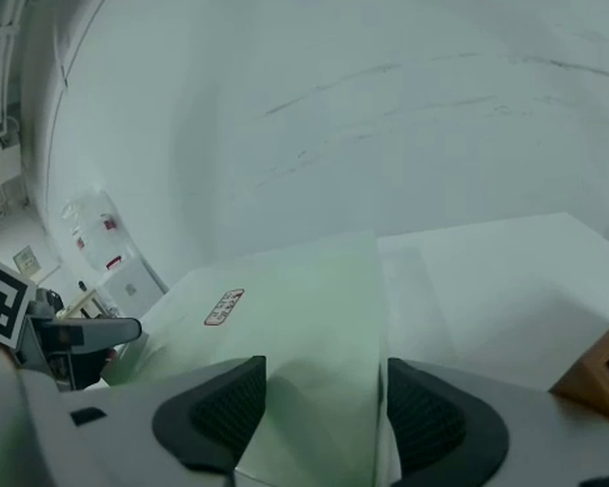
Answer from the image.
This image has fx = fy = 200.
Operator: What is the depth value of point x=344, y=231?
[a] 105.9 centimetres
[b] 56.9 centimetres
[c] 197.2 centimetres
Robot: [b] 56.9 centimetres
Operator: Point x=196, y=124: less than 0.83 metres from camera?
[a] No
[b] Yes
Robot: [b] Yes
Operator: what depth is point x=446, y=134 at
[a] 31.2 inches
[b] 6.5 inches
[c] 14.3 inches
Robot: [c] 14.3 inches
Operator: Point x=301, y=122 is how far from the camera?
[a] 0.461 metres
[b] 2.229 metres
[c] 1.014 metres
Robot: [a] 0.461 metres
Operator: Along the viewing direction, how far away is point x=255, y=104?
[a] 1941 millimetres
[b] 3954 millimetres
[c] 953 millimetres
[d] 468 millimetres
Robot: [d] 468 millimetres
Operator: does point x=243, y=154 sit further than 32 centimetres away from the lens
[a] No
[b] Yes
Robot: [b] Yes
